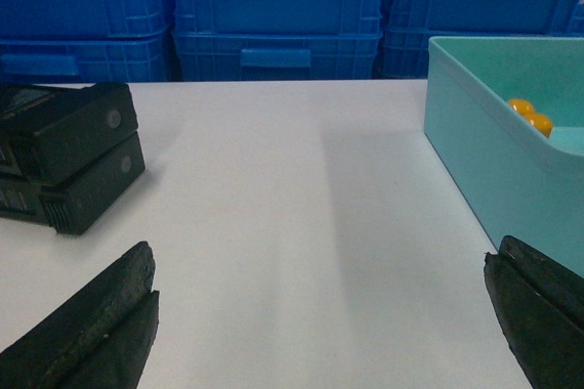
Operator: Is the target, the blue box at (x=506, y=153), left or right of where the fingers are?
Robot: That's right.
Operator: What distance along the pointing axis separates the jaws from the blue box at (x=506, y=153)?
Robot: Around 15.2 centimeters to go.
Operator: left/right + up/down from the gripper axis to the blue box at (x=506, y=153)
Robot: It's 13.0 centimeters to the right and 6.4 centimeters down in the gripper's frame.
